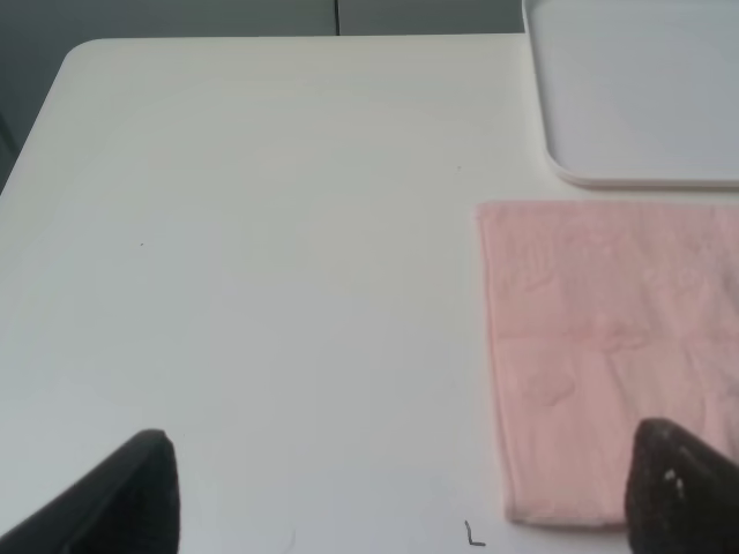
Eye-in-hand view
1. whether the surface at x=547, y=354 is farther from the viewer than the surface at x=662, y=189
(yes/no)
No.
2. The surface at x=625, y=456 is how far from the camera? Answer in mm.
382 mm.
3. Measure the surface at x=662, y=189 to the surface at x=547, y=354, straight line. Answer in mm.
182 mm.
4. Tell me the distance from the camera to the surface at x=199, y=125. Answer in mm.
562 mm.
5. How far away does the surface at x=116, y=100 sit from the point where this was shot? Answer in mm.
579 mm.
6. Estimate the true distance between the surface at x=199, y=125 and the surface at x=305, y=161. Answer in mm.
95 mm.
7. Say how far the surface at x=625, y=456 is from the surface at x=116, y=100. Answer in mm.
464 mm.
